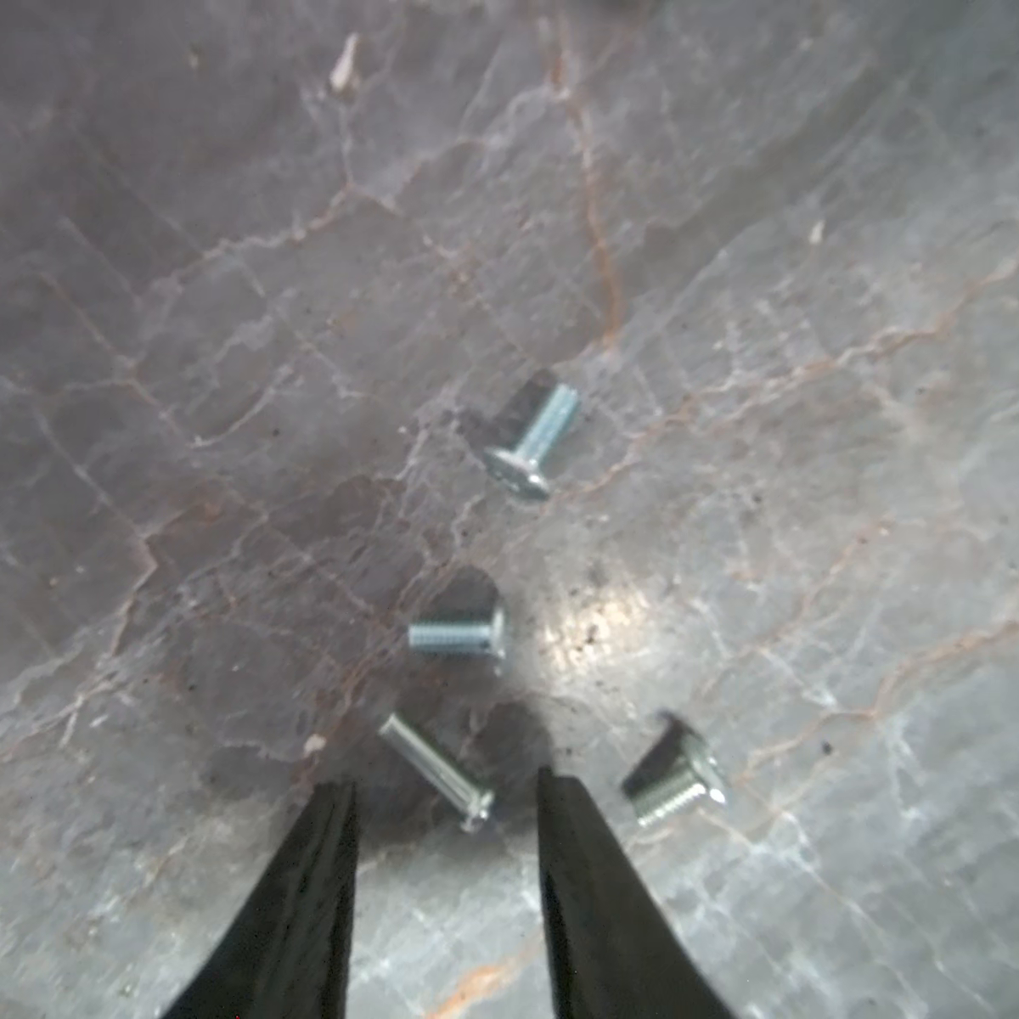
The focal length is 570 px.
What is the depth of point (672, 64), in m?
0.080
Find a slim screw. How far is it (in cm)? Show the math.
Location: (432, 634)
Opposite edges: (408, 632), (506, 632)
Size in the image = 506 - 408 = 98 px
Physical size ~ 1.6 cm
Distance from the camera = focal length * physical size / size in the image = 570 * 1.6 / 98 = 9.3 cm
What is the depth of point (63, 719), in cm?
8.9
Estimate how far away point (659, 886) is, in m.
0.106
